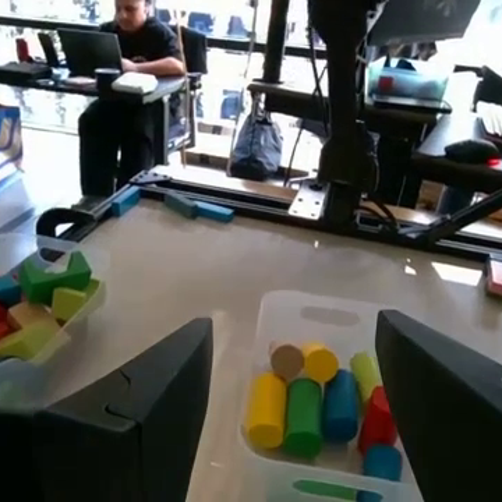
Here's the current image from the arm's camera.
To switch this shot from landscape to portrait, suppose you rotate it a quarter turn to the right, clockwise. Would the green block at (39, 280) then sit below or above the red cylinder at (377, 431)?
Above.

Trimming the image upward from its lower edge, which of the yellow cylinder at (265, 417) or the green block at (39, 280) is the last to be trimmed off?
The green block.

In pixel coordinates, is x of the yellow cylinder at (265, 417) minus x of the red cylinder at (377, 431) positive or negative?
Negative.

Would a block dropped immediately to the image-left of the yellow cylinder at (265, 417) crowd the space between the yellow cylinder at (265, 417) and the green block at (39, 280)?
Yes.

